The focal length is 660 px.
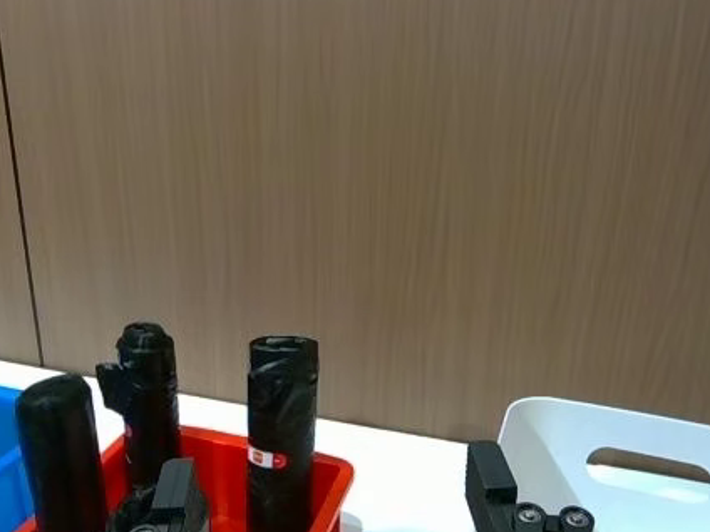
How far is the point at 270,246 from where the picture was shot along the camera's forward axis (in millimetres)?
611

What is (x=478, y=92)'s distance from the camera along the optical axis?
1.726 ft

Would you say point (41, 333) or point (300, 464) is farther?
point (41, 333)

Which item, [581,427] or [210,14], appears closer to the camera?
[581,427]

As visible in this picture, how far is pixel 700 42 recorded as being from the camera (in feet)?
1.572

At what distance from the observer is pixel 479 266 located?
22.44 inches

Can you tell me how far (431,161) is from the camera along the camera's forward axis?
21.74 inches

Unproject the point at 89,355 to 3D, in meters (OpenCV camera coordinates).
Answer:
(-0.289, 0.098, 0.701)

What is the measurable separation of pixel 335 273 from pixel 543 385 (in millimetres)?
208

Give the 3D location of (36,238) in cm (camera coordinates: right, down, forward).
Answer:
(-33.5, -2.9, 67.1)

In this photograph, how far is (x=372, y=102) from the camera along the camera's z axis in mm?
549

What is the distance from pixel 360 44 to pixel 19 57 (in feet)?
1.106

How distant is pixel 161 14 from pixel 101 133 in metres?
0.129

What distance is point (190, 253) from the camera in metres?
0.634

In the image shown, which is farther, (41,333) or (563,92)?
(41,333)

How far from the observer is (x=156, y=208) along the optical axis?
628 millimetres

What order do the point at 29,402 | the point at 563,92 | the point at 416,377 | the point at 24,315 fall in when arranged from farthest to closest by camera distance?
the point at 24,315
the point at 416,377
the point at 563,92
the point at 29,402

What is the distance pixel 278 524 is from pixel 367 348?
22.0 centimetres

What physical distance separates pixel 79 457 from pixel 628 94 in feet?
1.479

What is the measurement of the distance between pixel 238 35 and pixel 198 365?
0.326 m

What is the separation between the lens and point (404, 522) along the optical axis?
515 mm

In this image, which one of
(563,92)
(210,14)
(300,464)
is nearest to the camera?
(300,464)

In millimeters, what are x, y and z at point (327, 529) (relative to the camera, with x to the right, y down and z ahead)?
(-17, 160, 400)
